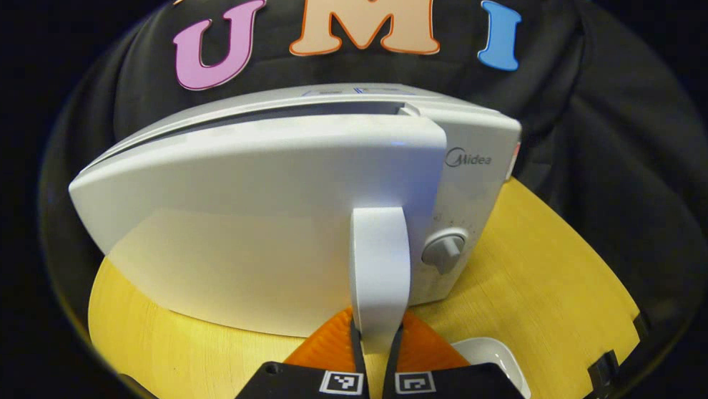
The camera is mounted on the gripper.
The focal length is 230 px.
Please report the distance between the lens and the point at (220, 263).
about 12.5 cm
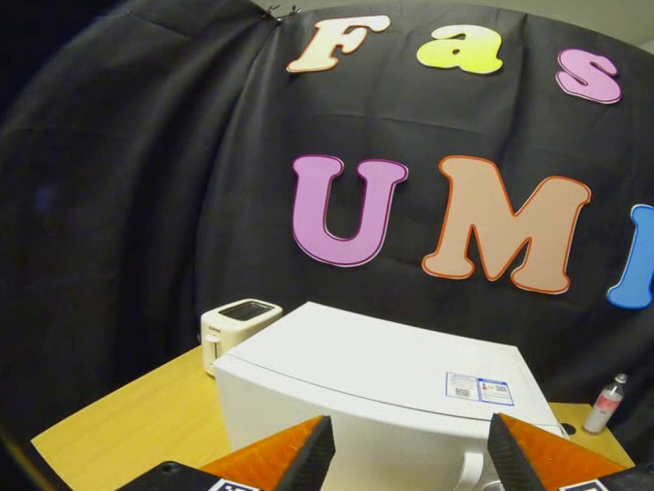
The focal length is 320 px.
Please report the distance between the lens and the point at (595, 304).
about 48.9 cm
